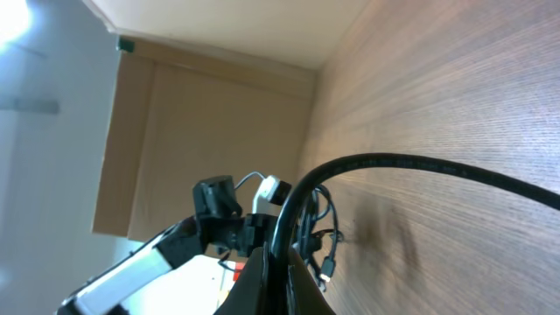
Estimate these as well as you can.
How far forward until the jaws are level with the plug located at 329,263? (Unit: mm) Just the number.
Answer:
202
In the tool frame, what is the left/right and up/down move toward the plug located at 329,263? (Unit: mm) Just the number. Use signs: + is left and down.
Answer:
[-65, 204]
